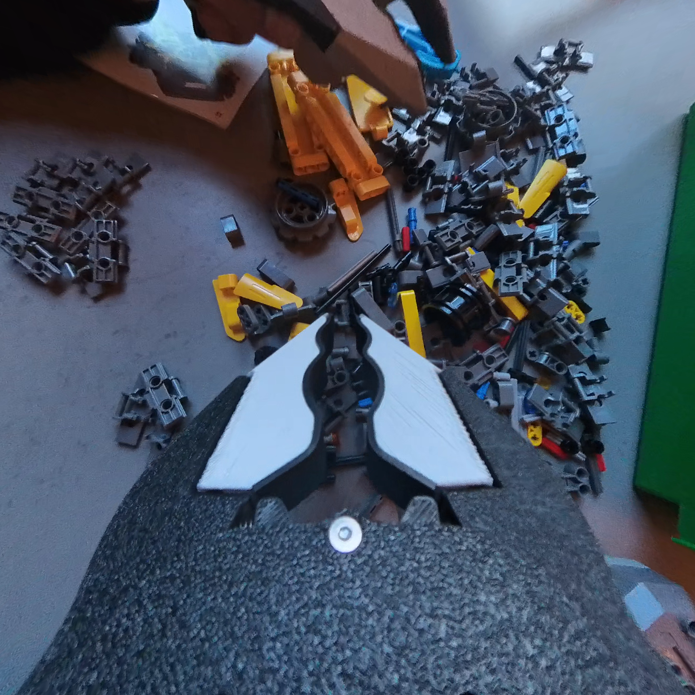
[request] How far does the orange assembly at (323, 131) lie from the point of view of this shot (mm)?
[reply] Estimated at 176 millimeters.
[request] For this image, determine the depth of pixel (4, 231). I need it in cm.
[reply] Depth: 16.9 centimeters.
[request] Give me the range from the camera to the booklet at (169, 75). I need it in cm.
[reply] About 19.7 centimeters from the camera.
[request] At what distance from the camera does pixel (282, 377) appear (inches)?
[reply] I'd estimate 3.7 inches.
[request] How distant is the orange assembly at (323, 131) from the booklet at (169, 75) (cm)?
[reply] It comes to 12.0 centimeters.
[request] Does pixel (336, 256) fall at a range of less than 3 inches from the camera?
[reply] No
